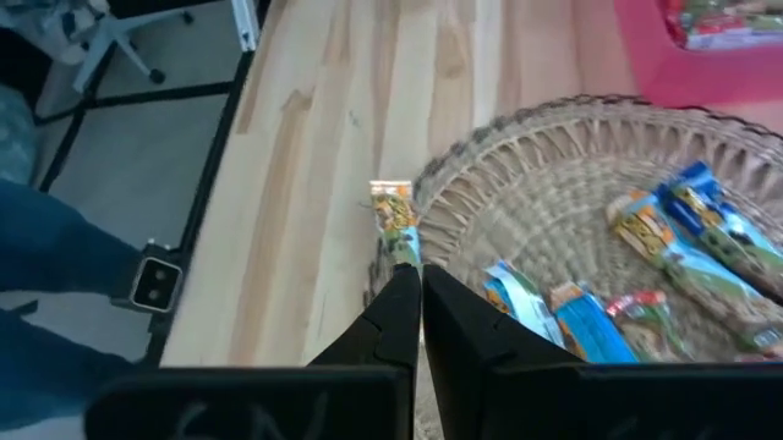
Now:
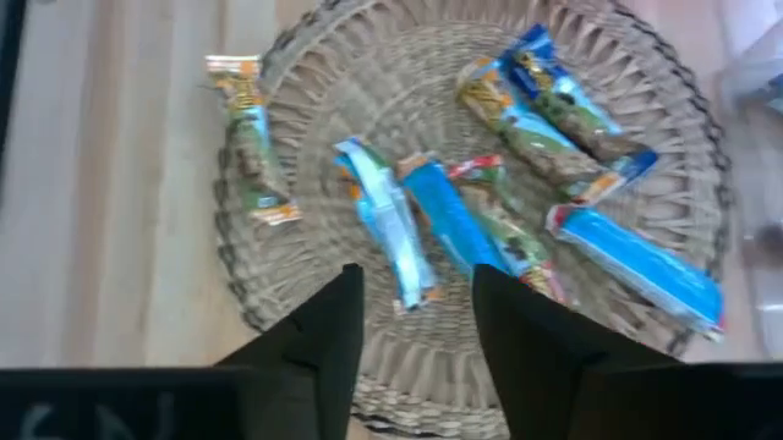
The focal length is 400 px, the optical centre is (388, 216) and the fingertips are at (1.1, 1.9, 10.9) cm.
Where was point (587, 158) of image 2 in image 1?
[776, 306]
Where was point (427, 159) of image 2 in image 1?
[581, 290]
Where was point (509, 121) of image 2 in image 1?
[673, 258]
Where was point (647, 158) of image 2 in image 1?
out of view
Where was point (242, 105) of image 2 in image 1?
[399, 226]
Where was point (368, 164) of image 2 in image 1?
[520, 291]
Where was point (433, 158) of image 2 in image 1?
[586, 289]
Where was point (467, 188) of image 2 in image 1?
[631, 327]
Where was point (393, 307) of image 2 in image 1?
out of view
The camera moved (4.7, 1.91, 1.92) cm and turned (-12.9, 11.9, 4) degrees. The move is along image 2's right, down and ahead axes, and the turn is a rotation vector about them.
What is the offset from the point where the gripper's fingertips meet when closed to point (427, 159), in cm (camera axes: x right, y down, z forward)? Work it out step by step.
Match in image 1: (581, 290)
Lens distortion: small
Without the rotation = (581, 290) rotated by (12.9, -11.9, -4) degrees = (486, 187)
Parallax in x = 486 - 427 = 59 px
Pixels from centre = 486 - 388 = 98 px
Depth = (focal length · move right - pixels from centre · move ahead) / parallax = (400 · 4.7 - 98 · 1.92) / 59 = (1880 - 188.16) / 59 = 1691.84 / 59 = 28.7 cm
Right of the camera = (x - centre x) · depth / focal length = (427 - 388) · 28.7 / 400 = 2.8 cm
Down from the camera = (y - centre y) · depth / focal length = (159 - 216) · 28.7 / 400 = -4.1 cm
Offset = (right, down, depth) - fingertips = (2.8, -4.1, 28.7) - (1.1, 1.9, 10.9) = (1.7, -6.0, 17.8) cm
Between the fingers? no
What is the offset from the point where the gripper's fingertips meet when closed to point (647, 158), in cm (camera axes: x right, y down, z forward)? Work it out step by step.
Match in image 1: out of view, so can't triangulate
Estimated depth ≈ 26.2 cm
Right of the camera ≈ 17.2 cm
Down from the camera ≈ -3.9 cm
Offset = (right, down, depth) - fingertips = (17.2, -3.9, 26.2) - (1.1, 1.9, 10.9) = (16.1, -5.8, 15.3) cm
Between the fingers? no
